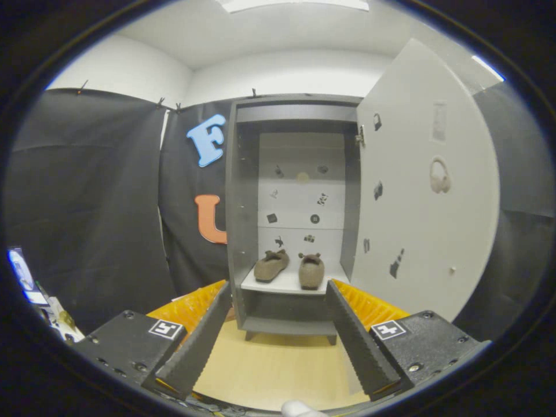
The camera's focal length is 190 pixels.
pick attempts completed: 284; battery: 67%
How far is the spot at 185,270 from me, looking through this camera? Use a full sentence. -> The z-distance from the camera to the spot at 185,270 is 97.6 cm.
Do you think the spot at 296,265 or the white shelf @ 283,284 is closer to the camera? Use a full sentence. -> Comparing the spot at 296,265 with the white shelf @ 283,284, the nearer to the camera is the white shelf @ 283,284.
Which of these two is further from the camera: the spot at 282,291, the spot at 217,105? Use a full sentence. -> Between the spot at 282,291 and the spot at 217,105, the greater distance from the camera belongs to the spot at 217,105.
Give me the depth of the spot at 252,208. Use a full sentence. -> The camera is separated from the spot at 252,208 by 71.4 cm.
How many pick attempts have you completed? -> 284 pick attempts.
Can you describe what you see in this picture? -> I see an open grey cabinet with a pair of brown shoes on a shelf, its white door swung open to the right, and large blue and orange letters on a black backdrop to the left.
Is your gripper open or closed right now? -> My gripper is open.
